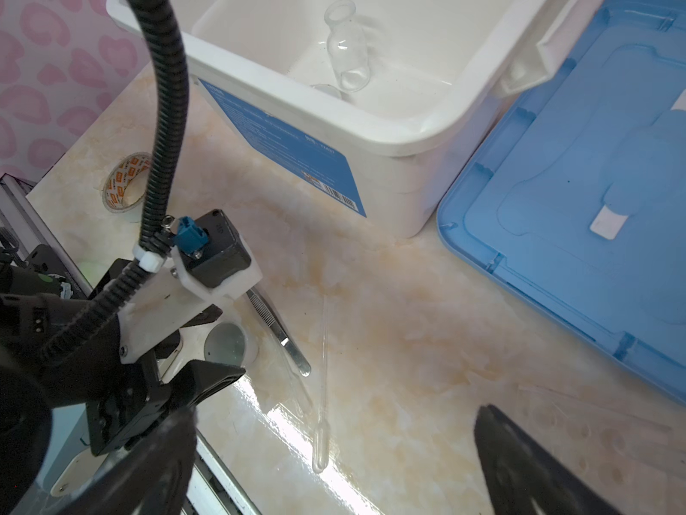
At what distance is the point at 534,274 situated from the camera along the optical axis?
10.03 inches

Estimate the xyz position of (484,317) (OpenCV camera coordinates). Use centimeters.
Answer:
(12.4, 5.0, 25.7)

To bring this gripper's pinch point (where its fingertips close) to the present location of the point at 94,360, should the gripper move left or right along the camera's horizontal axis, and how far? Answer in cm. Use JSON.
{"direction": "left", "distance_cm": 13.3}

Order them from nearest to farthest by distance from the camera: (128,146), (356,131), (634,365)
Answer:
(356,131), (634,365), (128,146)

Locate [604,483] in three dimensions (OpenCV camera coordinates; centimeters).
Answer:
(18.2, 14.7, 20.5)

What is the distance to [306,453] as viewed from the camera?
25.1 cm

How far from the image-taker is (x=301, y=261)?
31.3 cm

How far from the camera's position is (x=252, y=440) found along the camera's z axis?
0.26 meters

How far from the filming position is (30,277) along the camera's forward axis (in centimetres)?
32.5

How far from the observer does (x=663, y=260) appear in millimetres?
237

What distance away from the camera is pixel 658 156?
264 mm

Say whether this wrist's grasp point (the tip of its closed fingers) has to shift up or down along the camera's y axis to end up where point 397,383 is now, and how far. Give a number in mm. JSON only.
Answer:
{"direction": "down", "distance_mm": 52}

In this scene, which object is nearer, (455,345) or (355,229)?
(455,345)

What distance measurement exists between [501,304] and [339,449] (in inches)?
7.23

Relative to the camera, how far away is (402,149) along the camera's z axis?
13.2cm

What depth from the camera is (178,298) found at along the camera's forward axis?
17.0 cm

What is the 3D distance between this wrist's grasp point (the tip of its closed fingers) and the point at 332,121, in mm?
122

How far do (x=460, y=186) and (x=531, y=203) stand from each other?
6.4cm

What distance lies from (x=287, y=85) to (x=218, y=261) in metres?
0.10

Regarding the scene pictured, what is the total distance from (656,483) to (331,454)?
227 mm

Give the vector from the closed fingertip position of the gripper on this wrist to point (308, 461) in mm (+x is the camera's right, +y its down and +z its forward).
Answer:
(-26, 115, 155)

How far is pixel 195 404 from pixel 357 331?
14.4 centimetres

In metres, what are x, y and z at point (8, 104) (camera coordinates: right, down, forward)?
(-0.556, -0.237, 0.461)

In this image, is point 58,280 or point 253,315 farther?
point 58,280

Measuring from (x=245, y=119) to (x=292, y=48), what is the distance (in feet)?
0.60

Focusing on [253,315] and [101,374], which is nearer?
[101,374]

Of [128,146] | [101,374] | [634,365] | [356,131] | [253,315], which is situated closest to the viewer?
[356,131]
